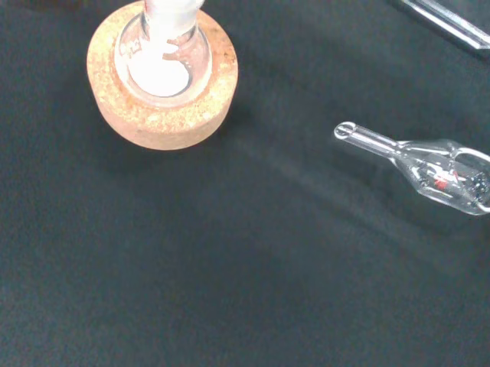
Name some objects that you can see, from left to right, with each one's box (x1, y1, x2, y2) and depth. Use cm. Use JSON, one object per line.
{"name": "clear glass tube", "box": [114, 0, 212, 108], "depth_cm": 23.1}
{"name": "clear glass adapter", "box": [334, 122, 490, 216], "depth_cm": 27.6}
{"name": "clear glass tube", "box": [400, 0, 490, 50], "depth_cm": 32.9}

